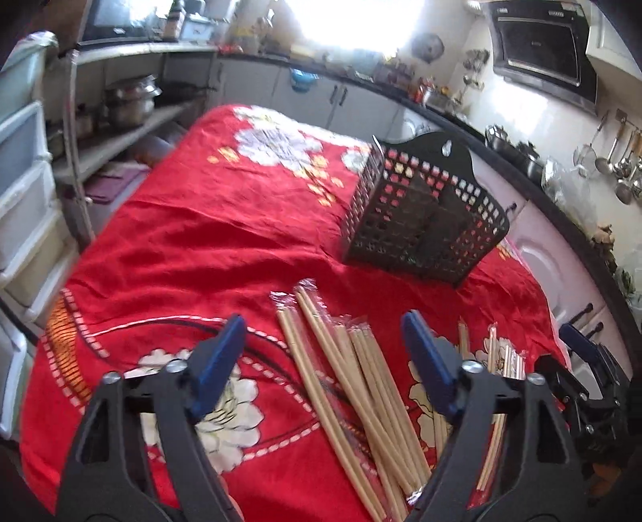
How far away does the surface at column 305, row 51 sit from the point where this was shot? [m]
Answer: 1.362 m
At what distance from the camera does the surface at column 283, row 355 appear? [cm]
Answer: 17.3 cm
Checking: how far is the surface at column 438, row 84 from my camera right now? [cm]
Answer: 160.7 cm
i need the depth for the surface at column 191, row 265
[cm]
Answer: 19.8 cm
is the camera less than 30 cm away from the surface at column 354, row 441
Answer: yep
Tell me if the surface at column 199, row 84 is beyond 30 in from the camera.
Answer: yep
